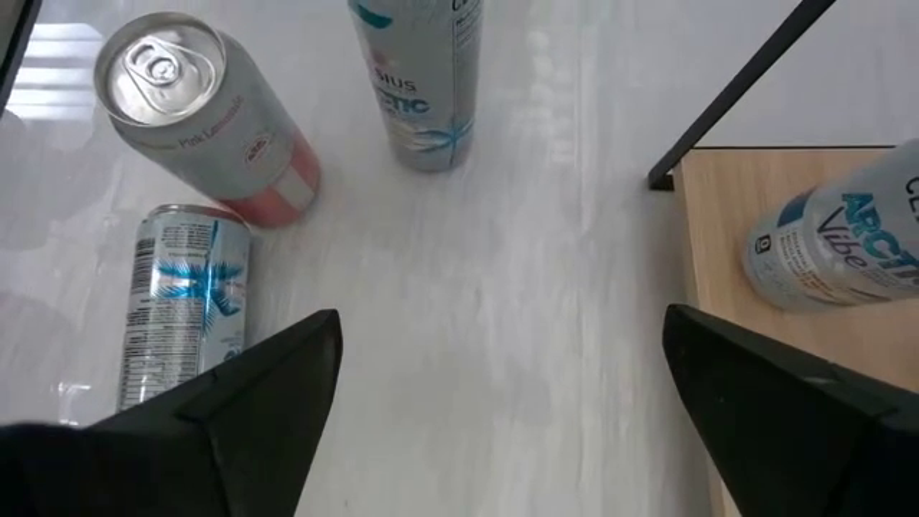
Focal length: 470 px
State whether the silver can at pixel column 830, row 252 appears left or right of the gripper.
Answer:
Right
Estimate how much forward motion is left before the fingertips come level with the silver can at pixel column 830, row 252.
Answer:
Roughly 8.4 centimetres
